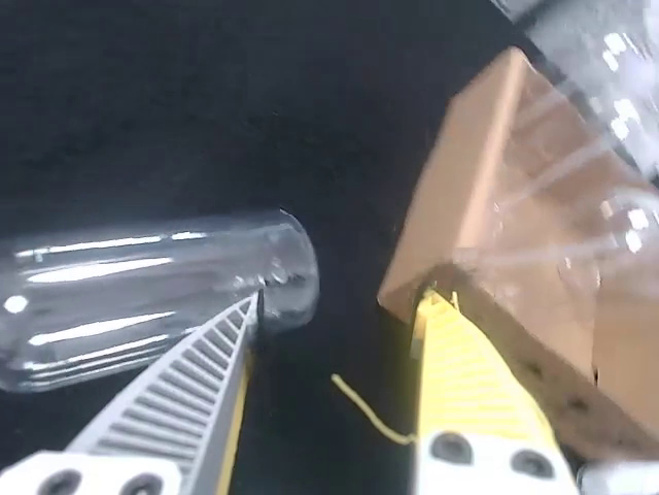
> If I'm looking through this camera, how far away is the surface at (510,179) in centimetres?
~30.0 cm
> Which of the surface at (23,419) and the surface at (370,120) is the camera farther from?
the surface at (370,120)
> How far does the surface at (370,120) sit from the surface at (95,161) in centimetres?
~14.6 cm
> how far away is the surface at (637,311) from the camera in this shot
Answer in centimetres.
~26.9 cm
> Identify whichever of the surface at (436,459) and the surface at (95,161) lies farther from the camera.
the surface at (95,161)
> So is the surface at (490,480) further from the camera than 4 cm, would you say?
yes
